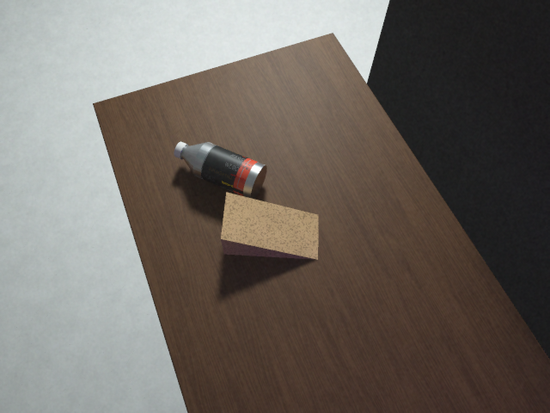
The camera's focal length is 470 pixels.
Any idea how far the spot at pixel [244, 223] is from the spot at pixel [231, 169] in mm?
100 millimeters

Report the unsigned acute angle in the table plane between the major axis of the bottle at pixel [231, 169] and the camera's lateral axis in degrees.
25 degrees

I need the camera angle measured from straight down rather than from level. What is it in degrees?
28 degrees

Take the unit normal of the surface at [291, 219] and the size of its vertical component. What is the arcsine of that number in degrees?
68 degrees

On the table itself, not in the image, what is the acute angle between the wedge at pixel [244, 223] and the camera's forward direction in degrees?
89 degrees

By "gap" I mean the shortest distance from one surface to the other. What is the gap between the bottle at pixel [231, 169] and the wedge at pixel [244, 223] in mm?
10 millimeters

